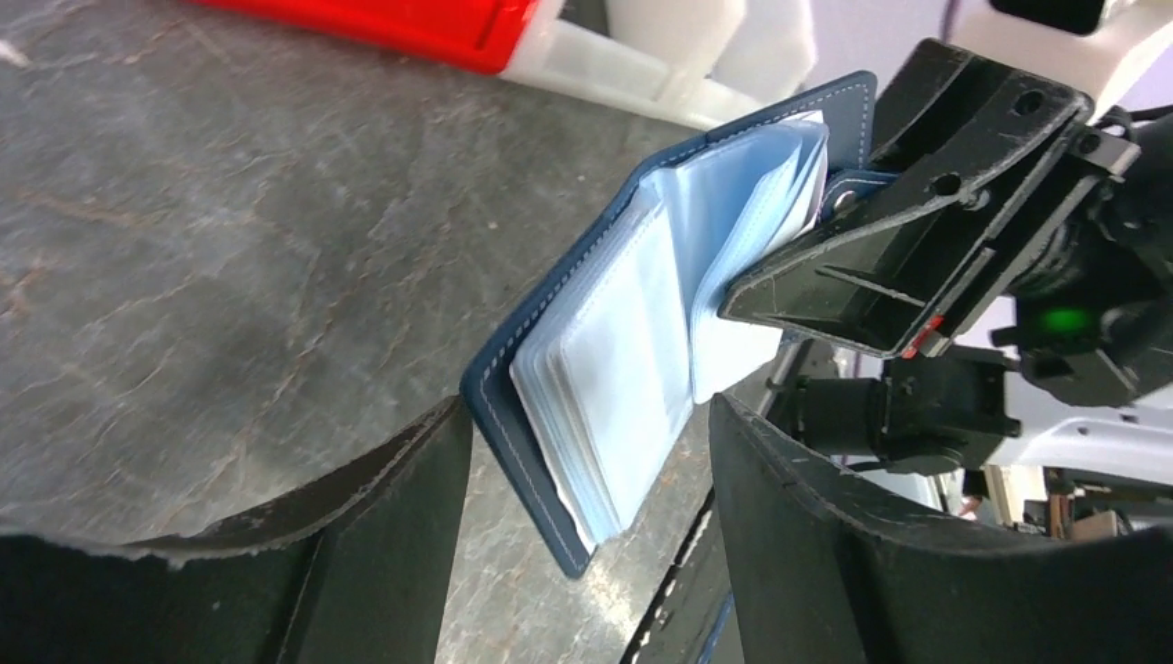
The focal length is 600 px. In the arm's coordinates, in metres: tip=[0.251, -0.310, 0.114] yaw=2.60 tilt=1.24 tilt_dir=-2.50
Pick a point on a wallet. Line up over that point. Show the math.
Wallet: at (624, 332)
Where the gripper would land: (588, 408)
Error right in the image: about 0.009 m
Error up in the image: about 0.020 m
Image right, in the arm's axes = (cos(yaw), sin(yaw)) = (cos(2.60), sin(2.60)) = (-0.857, 0.516)
Image up, in the arm's axes = (-sin(yaw), cos(yaw)) = (-0.516, -0.857)
Move = error right * image right + error up * image up = 0.009 * (-0.857, 0.516) + 0.020 * (-0.516, -0.857) = (-0.018, -0.012) m
Target = tip + move = (0.251, -0.310) + (-0.018, -0.012) = (0.233, -0.322) m
Distance to move = sqrt((-0.018)^2 + (-0.012)^2) = 0.022 m
Lined up before the move (within 0.02 m)? 0.022 >= 0.02, so no
